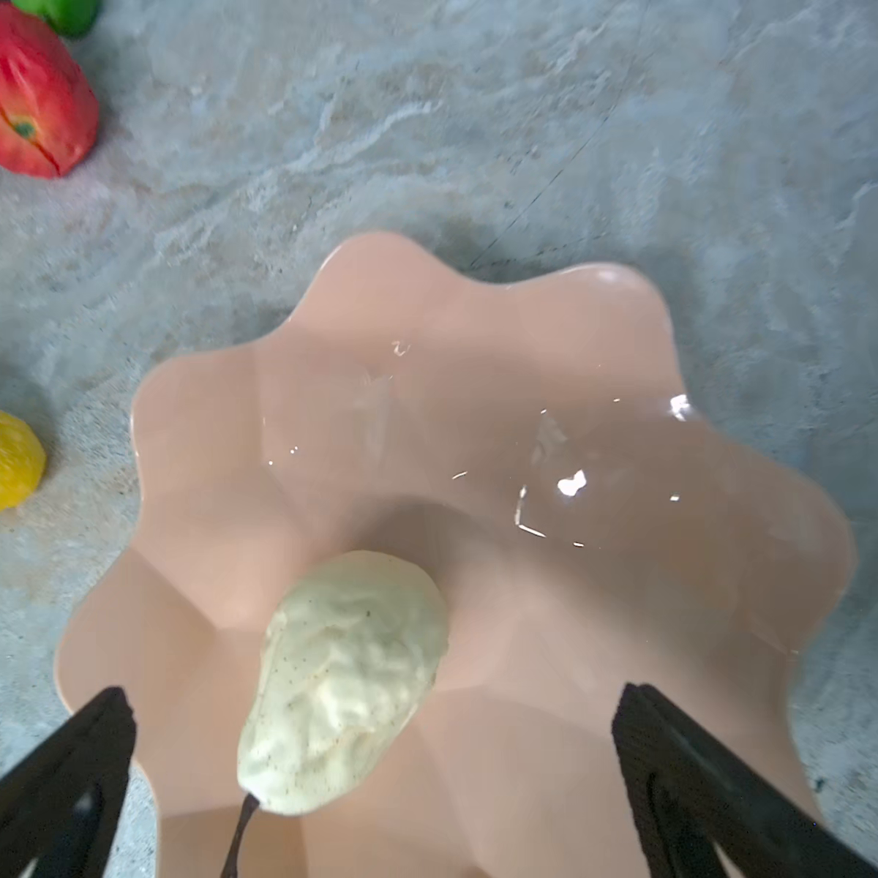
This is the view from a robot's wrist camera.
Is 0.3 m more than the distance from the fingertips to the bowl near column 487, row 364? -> yes
